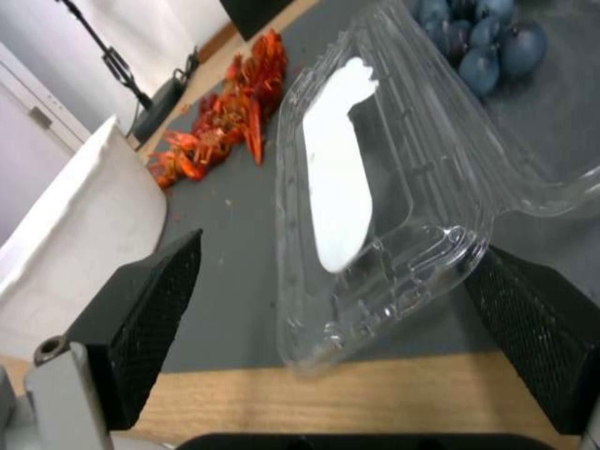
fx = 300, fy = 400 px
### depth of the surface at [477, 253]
4.2 in.

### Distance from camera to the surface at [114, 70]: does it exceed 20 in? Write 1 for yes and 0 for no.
1

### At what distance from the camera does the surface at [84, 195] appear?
10.7 in.

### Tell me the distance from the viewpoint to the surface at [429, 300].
5.3 in.

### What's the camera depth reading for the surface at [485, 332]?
4.6 in.

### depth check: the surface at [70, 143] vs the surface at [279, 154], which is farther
The surface at [70, 143].

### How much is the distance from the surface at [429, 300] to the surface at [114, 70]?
31.0 in.

